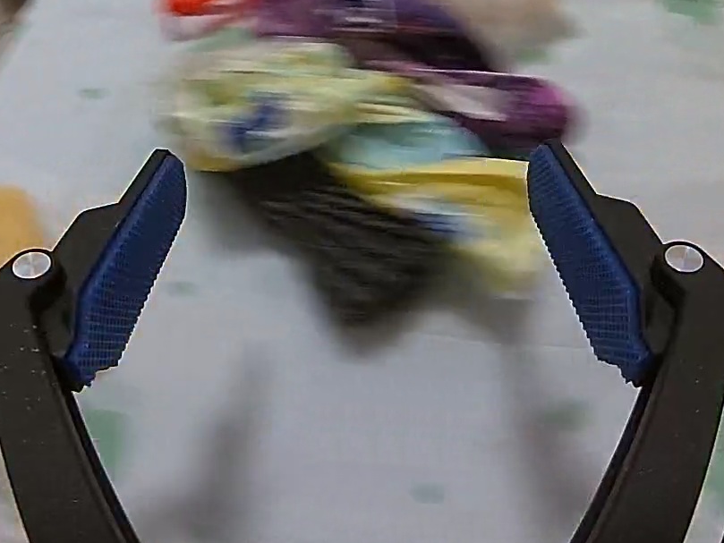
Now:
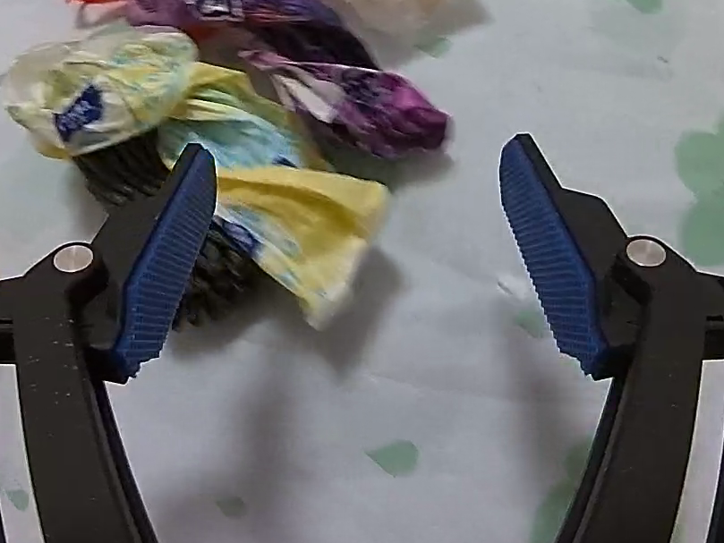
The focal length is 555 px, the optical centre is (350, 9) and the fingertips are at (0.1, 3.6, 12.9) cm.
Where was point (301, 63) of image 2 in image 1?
[441, 71]
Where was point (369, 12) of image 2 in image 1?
[484, 25]
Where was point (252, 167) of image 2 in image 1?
[448, 161]
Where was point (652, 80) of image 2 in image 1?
[719, 81]
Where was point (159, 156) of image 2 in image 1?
[324, 160]
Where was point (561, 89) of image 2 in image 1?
[648, 90]
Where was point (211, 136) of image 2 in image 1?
[388, 137]
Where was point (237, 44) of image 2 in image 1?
[364, 54]
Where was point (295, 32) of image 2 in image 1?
[425, 43]
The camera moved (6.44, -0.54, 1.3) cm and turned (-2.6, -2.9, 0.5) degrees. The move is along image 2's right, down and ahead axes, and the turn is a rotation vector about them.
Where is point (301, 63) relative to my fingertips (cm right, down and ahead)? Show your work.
In image 1: (441, 71)
Lens distortion: small
With the camera's turn undone = (441, 71) rotated by (2.6, 2.9, -0.5) degrees = (470, 45)
Shift in x = 470 − 301 = 169 px
Pixels from centre = 470 − 350 = 120 px
Depth = (focal length × move right − pixels from centre × move ahead) ÷ shift = (555 × 6.44 − 120 × 1.3) ÷ 169 = (3574.2 − 156) ÷ 169 = 3418.2 ÷ 169 = 20.2 cm
Right of the camera = (x − centre x) × depth ÷ focal length = (301 − 350) × 20.2 ÷ 555 = -1.8 cm
Down from the camera = (y − centre y) × depth ÷ focal length = (63 − 9) × 20.2 ÷ 555 = 2.0 cm
Offset = (right, down, depth) − fingertips = (-1.8, 2.0, 20.2) − (0.1, 3.6, 12.9) = (-1.9, -1.6, 7.3) cm
Would the fingertips close on that exact spot? no
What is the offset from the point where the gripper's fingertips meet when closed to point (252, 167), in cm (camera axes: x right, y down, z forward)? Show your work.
In image 1: (448, 161)
Lens distortion: small
With the camera's turn undone = (448, 161) rotated by (2.6, 2.9, -0.5) degrees = (477, 135)
Shift in x = 477 − 252 = 225 px
Pixels from centre = 477 − 350 = 127 px
Depth = (focal length × move right − pixels from centre × move ahead) ÷ shift = (555 × 6.44 − 127 × 1.3) ÷ 225 = (3574.2 − 165.1) ÷ 225 = 3409.1 ÷ 225 = 15.2 cm
Right of the camera ≈ -2.8 cm
Down from the camera ≈ 4.5 cm
Offset = (right, down, depth) − fingertips = (-2.8, 4.5, 15.2) − (0.1, 3.6, 12.9) = (-2.9, 0.9, 2.3) cm
Would the fingertips close on that exact spot? no
